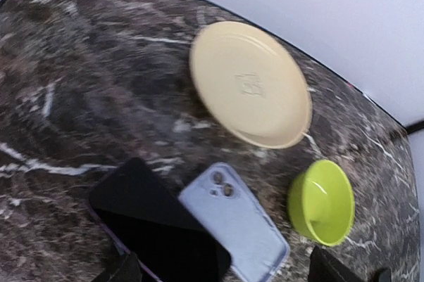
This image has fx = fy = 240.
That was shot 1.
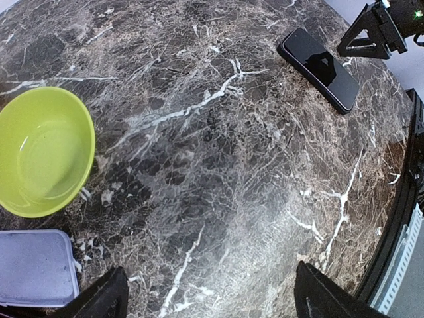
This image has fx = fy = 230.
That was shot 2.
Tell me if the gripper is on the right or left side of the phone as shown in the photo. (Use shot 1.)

right

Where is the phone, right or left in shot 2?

right

